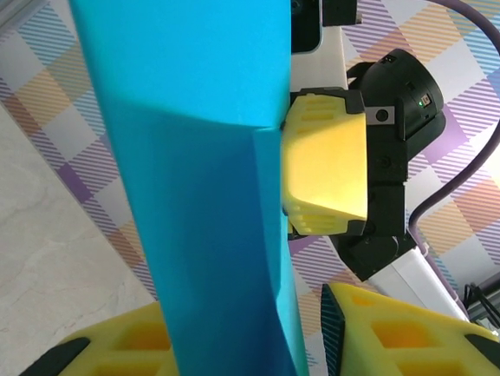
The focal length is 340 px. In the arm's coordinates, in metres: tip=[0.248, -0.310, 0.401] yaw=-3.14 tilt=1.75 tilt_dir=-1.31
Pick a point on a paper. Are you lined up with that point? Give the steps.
Paper: pixel (200, 180)
Spot straight below the gripper: below the image
Gap right in the image: about -0.039 m
Gap up in the image: about -0.034 m (measured in the arm's xy plane; from this camera angle, the point appears above the landing spot)
Image right, in the arm's axes = (cos(yaw), sin(yaw)) = (cos(-3.14), sin(-3.14)) = (-1.000, -0.002)
Image up, in the arm's axes = (-sin(yaw), cos(yaw)) = (0.002, -1.000)
Move = gap right * image right + gap up * image up = -0.039 * (-1.000, -0.002) + (-0.034) * (0.002, -1.000) = (0.039, 0.034) m
Goal = tip + move = (0.248, -0.310) + (0.039, 0.034) = (0.287, -0.276) m
Length of the move = sqrt(0.039^2 + 0.034^2) = 0.052 m
Lined up (within 0.02 m)? 0.052 >= 0.02, so no
